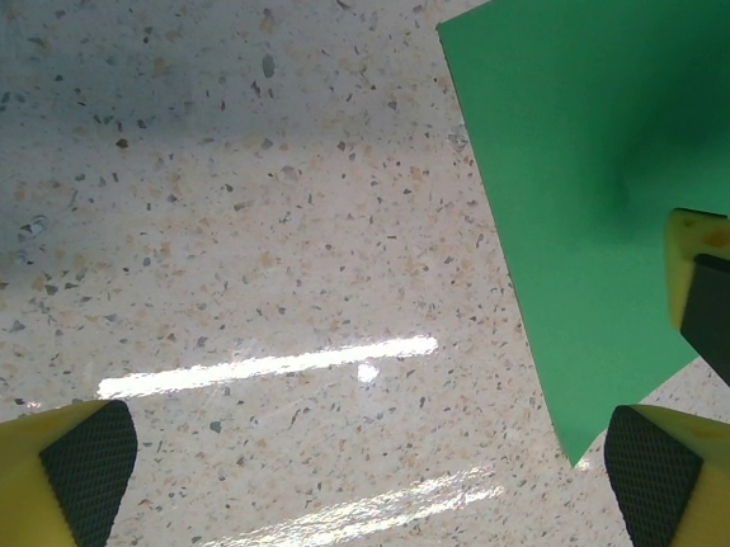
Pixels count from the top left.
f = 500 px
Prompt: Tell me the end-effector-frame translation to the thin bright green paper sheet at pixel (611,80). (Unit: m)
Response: 0.087 m to the right / 0.045 m up / 0.120 m forward

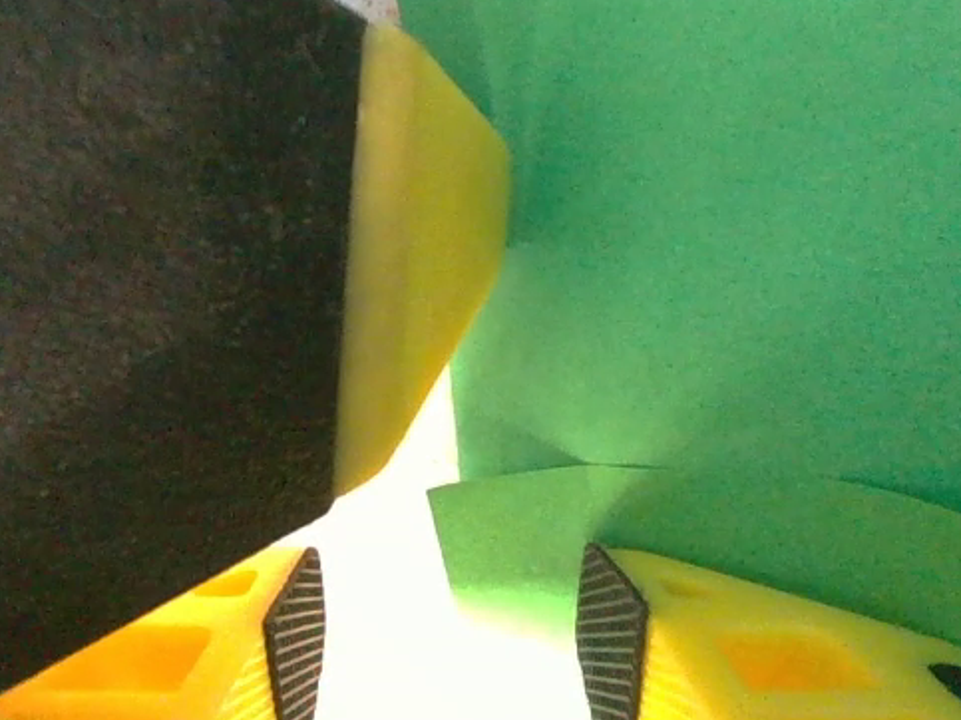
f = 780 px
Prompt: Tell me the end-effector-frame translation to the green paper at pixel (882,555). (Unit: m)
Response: 0.040 m to the right / 0.017 m up / 0.013 m back

